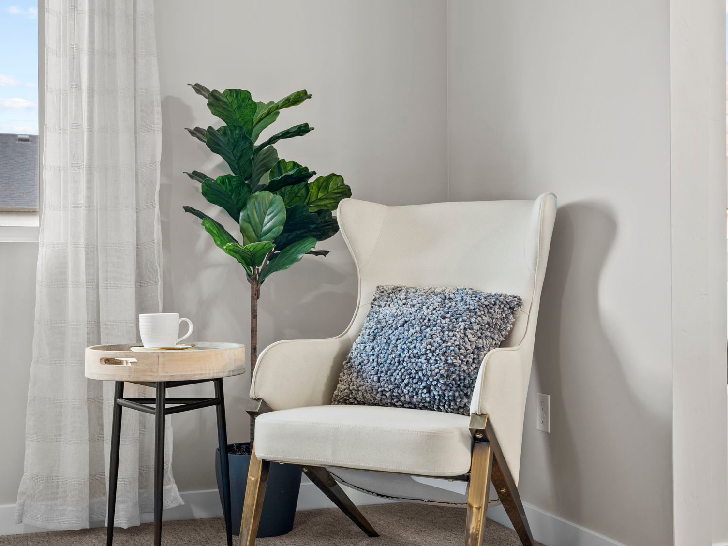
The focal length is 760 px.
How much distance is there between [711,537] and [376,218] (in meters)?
1.31

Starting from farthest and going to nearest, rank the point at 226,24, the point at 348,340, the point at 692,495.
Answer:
1. the point at 226,24
2. the point at 348,340
3. the point at 692,495

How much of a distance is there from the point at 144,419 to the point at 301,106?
121cm

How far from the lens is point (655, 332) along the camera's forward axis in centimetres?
187

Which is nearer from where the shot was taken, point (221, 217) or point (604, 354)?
point (604, 354)

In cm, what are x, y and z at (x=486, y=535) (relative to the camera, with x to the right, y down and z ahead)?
(38, 81, 232)

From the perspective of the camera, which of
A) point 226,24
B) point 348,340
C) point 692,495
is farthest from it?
point 226,24

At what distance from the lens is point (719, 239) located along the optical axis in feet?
6.24

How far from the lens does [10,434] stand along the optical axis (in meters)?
2.36

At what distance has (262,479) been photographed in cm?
183

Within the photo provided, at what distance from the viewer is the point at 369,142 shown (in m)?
2.82

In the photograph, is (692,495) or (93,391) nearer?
(692,495)

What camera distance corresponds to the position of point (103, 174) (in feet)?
7.74

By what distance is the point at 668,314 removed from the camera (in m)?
1.83

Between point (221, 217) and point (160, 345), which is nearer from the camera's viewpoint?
point (160, 345)

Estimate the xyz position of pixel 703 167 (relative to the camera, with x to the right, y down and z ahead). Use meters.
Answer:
(0.83, -0.26, 1.87)

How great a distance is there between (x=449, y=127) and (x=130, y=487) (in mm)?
1722

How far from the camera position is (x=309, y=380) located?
2085 millimetres

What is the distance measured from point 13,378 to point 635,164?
1.94 meters

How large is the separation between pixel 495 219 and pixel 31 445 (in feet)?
5.09

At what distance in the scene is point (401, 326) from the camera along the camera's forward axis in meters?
2.07

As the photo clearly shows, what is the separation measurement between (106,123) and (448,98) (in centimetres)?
128

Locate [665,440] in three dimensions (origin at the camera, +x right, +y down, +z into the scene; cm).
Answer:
(72, 40, 182)
